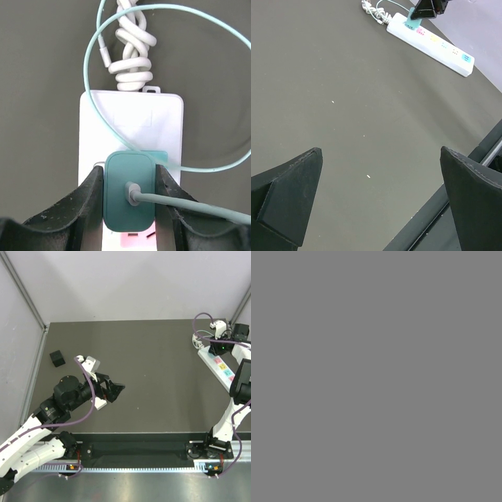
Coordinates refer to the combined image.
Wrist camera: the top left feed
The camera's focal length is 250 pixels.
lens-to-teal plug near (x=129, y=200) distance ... 4.8 inches
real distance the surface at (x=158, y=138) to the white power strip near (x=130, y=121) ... 1.0 inches
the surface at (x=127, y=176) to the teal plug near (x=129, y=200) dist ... 0.5 inches
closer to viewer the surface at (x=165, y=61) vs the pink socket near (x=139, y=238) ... The pink socket near (x=139, y=238)
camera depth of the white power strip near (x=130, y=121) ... 7.4 inches
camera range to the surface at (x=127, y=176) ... 5.2 inches
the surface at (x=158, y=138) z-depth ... 7.4 inches
